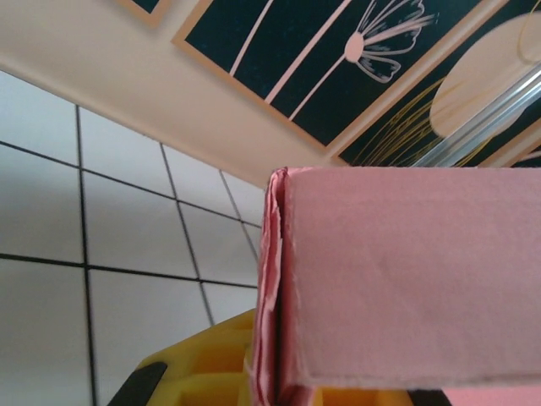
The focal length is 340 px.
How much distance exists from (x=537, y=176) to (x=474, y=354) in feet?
0.131

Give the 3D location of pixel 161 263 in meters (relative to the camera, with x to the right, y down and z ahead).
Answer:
(-0.090, 0.049, 0.281)

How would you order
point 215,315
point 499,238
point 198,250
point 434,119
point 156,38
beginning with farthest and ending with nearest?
point 434,119, point 156,38, point 198,250, point 215,315, point 499,238

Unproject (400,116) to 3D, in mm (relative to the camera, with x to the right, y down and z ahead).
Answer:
(240, -162, 608)

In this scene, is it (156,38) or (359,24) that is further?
(359,24)

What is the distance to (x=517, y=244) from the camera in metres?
0.055

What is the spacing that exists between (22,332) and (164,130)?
30.4cm

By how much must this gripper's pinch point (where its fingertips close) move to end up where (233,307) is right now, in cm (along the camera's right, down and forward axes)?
(-3.4, 6.1, 21.6)

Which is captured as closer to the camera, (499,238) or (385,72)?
(499,238)

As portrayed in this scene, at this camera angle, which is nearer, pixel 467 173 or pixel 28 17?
pixel 467 173

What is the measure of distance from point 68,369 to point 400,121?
614 millimetres

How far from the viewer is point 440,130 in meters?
0.689

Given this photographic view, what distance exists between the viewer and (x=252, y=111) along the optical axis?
475mm

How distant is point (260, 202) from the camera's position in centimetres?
51.6

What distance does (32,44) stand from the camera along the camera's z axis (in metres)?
0.315

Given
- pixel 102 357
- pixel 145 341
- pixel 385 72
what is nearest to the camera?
pixel 102 357

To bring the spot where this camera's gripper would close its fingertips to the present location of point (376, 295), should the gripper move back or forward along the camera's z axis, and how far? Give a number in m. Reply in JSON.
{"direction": "back", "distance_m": 0.044}

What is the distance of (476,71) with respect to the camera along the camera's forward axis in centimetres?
59.3

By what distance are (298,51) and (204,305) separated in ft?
1.104

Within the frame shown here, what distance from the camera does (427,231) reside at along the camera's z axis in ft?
0.183

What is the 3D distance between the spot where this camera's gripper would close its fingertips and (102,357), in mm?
153

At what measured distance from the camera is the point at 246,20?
381 mm

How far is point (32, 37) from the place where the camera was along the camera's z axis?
0.312 meters

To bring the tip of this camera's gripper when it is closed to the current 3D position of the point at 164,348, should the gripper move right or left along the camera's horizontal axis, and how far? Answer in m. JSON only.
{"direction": "left", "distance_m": 0.073}

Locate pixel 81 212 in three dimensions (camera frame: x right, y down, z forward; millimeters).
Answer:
(-144, 6, 254)

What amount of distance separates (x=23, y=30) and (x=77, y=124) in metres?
0.094

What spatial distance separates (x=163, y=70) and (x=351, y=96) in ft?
0.951
